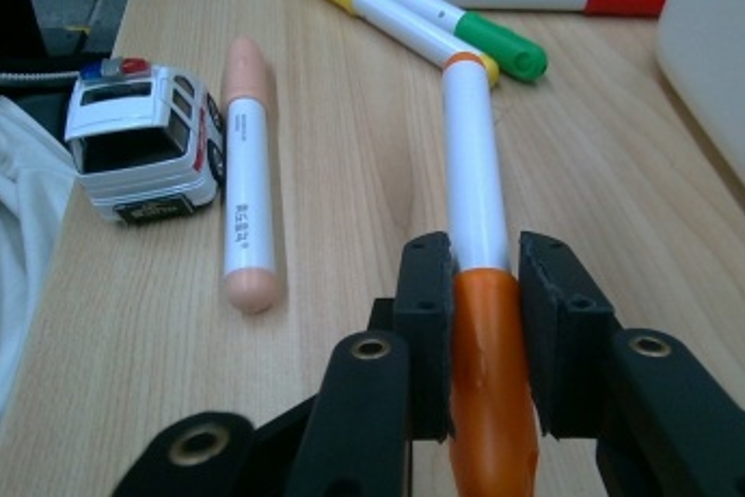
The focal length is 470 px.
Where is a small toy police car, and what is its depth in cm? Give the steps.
Pixel: (143, 137)
Opposite edges: (144, 61), (144, 221)
Span in pixels = 221 - 61 = 160 px
Actual span ≈ 5.3 cm
Depth = focal length · actual span / span in pixels = 470 · 5.3 / 160 = 15.6 cm
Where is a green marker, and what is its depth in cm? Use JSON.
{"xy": [519, 57], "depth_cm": 20.4}
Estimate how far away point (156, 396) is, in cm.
13.4
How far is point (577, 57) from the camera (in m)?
0.23
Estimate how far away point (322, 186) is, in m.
0.18
